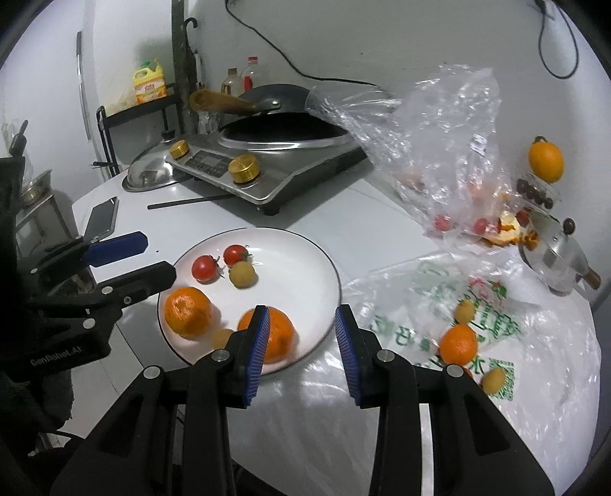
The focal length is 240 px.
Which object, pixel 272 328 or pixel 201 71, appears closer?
pixel 272 328

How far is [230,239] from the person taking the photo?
0.883 feet

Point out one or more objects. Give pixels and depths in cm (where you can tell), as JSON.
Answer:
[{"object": "orange", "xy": [457, 344], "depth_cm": 15.7}, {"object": "crinkled printed bag", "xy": [542, 343]}]

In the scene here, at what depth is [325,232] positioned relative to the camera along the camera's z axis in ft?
1.056

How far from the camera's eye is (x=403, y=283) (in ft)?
0.721

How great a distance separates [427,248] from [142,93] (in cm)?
112.6

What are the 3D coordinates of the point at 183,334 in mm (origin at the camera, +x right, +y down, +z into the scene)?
(-101, 73, 174)

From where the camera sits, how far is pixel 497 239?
0.279 metres

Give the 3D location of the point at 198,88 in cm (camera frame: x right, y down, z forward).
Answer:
(-45.2, -70.0, 77.6)

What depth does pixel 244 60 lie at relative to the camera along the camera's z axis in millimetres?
634

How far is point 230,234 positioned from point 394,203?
0.278 meters

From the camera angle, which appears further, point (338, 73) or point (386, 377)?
point (338, 73)

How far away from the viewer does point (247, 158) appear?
0.920 ft

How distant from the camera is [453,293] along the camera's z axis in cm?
22.5

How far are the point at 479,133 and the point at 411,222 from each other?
0.189 metres

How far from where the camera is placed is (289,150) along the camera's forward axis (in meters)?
0.342

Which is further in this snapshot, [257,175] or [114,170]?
[114,170]

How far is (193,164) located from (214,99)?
0.158m
